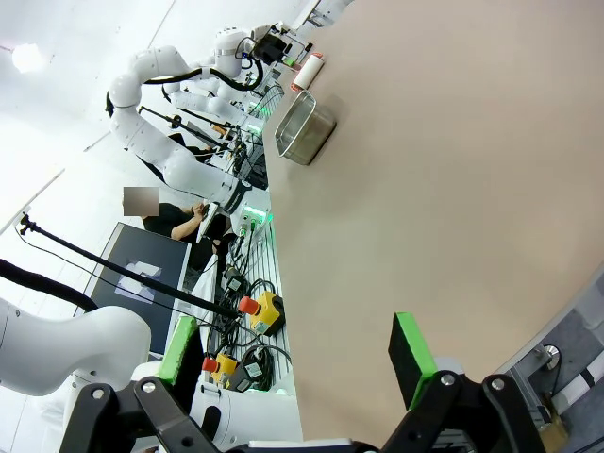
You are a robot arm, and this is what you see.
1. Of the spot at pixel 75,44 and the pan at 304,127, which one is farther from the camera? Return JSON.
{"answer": "spot at pixel 75,44"}
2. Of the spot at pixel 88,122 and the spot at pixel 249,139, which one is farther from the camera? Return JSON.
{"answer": "spot at pixel 88,122"}
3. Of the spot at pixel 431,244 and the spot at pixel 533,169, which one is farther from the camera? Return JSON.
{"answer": "spot at pixel 431,244"}
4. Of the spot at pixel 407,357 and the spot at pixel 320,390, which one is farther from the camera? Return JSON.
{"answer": "spot at pixel 320,390"}
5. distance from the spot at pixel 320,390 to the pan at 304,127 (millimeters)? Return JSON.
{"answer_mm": 438}
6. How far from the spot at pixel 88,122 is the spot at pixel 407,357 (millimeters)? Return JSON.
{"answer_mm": 4537}
